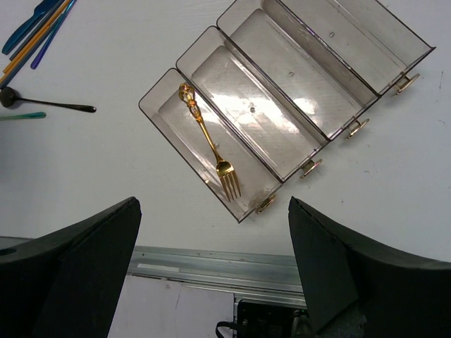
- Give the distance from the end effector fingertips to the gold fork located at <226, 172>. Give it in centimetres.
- Around 27.9 cm.
